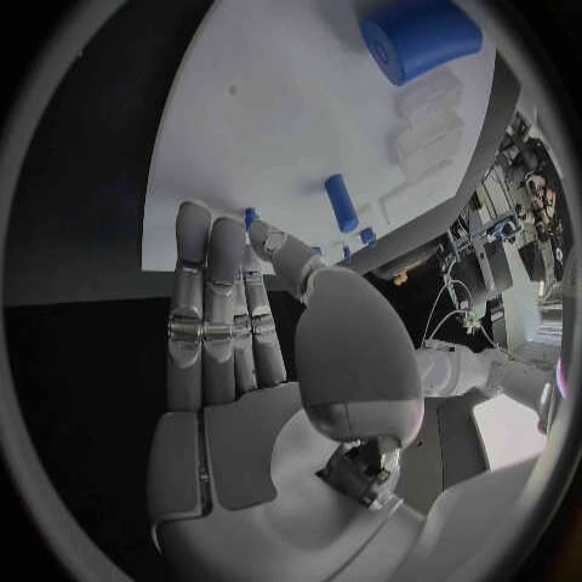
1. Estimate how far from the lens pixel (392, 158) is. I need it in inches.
It's about 4.7 inches away.
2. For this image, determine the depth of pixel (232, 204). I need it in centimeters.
12.8 centimeters or so.
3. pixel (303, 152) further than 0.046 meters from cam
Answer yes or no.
Yes
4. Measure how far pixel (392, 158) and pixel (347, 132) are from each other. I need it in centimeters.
That's roughly 6.6 centimeters.
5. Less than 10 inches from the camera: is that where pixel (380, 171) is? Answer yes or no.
Yes
